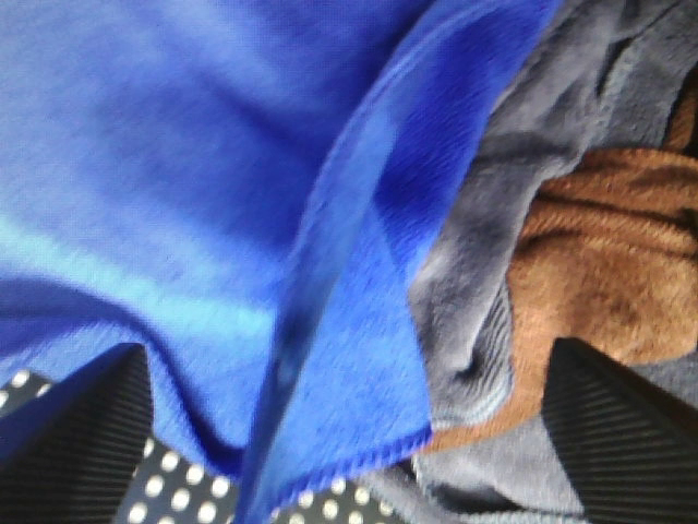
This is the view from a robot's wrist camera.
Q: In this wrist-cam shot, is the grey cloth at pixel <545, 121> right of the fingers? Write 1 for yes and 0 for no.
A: 1
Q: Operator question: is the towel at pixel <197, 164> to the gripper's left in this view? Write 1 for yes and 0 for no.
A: 1
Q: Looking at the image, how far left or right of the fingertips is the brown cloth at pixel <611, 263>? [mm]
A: 75 right
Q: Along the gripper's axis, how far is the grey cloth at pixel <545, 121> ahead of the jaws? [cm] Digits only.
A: 5.2
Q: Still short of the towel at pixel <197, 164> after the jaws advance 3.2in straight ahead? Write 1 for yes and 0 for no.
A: 0
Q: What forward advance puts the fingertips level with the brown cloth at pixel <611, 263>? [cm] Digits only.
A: 3.8
